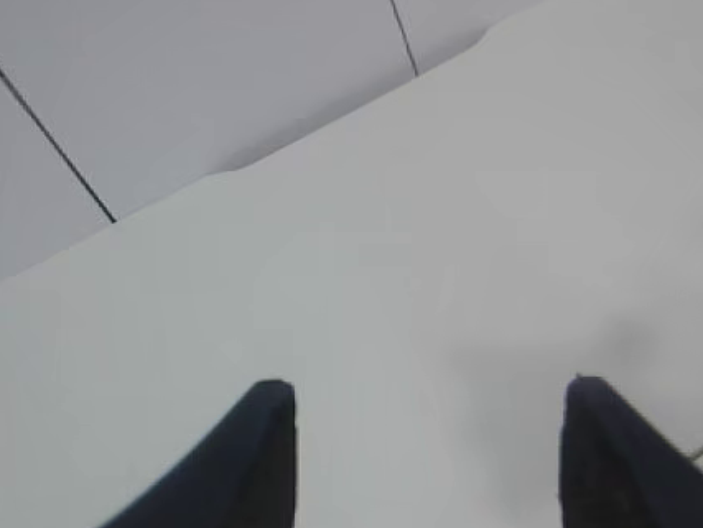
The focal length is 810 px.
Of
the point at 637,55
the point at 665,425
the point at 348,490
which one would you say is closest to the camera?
the point at 665,425

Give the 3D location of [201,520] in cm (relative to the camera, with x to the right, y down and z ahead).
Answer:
(-1.5, 2.5, 8.3)

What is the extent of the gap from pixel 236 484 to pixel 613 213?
665 mm

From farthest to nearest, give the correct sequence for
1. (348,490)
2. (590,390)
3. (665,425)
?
(348,490)
(665,425)
(590,390)

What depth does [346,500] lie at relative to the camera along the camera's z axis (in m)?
0.601

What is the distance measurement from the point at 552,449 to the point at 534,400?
43 millimetres

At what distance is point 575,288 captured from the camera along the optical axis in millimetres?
661

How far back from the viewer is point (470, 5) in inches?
37.86

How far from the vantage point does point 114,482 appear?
0.688 m

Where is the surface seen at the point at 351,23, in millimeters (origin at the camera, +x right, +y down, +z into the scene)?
(0, -275, 916)

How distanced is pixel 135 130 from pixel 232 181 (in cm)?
11.7

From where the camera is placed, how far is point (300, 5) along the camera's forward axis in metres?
0.882

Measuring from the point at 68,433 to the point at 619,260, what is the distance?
0.500 meters

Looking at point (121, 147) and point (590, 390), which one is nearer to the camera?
point (590, 390)

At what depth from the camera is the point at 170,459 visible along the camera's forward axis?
68.4 cm

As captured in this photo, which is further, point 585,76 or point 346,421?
point 585,76

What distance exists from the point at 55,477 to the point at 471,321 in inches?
14.63

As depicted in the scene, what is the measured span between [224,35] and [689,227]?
1.687 feet

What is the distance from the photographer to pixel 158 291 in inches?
32.99

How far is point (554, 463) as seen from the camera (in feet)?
1.854

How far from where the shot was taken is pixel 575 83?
85.1 centimetres

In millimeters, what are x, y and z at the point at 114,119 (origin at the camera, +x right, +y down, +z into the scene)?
(-251, -155, 880)

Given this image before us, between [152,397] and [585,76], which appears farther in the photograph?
[585,76]
